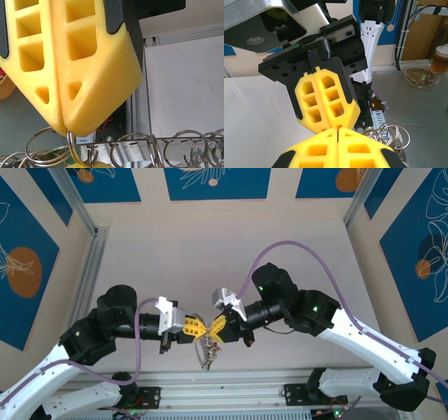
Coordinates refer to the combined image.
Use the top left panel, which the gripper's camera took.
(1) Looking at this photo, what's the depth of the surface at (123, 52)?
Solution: Approximately 7.0 centimetres.
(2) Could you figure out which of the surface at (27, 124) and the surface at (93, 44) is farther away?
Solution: The surface at (27, 124) is the farther one.
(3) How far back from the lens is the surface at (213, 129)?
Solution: It's 44.4 centimetres away.
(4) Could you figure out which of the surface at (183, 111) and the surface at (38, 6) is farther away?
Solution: The surface at (183, 111) lies farther out.
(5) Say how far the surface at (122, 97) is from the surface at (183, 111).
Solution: Around 43.3 centimetres.
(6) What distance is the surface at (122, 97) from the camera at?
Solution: Approximately 8.5 centimetres.
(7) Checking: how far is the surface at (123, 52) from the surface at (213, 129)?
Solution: I get 43.5 centimetres.
